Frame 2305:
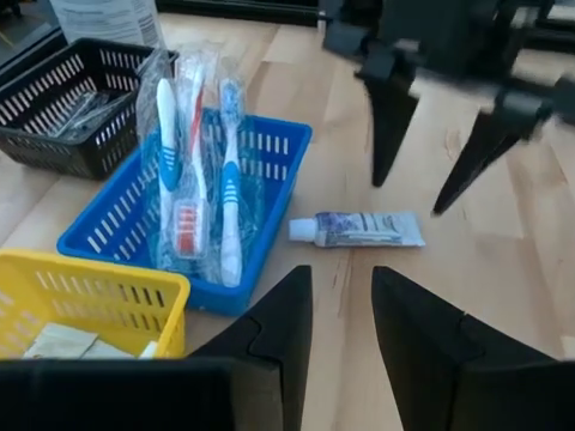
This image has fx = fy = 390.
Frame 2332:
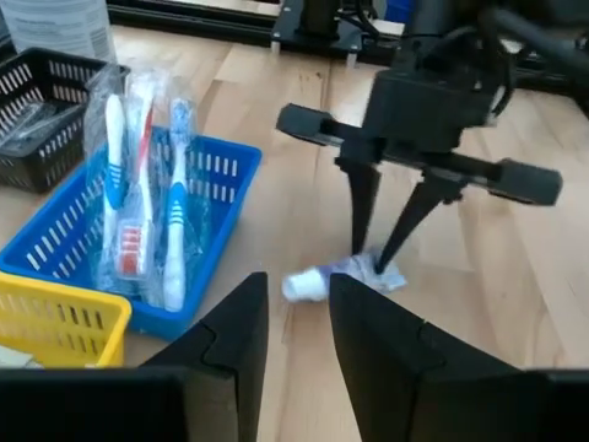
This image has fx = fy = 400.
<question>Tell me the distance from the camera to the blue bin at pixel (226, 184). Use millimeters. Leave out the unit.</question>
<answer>317</answer>
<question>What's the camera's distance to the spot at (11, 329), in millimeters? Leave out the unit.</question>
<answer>214</answer>
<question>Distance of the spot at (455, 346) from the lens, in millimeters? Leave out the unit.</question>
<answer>67</answer>
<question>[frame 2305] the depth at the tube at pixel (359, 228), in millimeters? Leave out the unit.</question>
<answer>277</answer>
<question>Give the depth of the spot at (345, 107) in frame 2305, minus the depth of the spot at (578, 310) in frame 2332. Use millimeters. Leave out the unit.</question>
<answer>107</answer>
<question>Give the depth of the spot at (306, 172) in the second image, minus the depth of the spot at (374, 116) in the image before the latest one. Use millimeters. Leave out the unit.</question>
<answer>123</answer>
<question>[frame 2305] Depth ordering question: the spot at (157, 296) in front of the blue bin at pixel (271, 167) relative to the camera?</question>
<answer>yes</answer>
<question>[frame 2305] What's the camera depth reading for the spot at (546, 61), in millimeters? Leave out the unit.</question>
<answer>493</answer>
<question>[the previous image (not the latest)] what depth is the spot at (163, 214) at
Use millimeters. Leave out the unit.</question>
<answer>259</answer>
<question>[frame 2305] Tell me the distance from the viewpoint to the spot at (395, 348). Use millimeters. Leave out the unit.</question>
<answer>84</answer>
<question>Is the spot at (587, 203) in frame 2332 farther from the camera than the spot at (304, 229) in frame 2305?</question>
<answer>yes</answer>
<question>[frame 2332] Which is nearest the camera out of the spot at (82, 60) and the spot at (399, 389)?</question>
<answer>spot at (399, 389)</answer>
